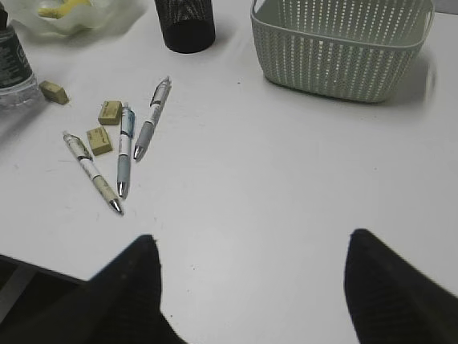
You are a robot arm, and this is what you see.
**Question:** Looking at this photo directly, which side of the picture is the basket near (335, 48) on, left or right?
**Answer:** right

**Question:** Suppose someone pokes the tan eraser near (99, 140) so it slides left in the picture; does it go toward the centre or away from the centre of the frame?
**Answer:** away from the centre

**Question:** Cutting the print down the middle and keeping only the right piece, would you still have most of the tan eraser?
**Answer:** no

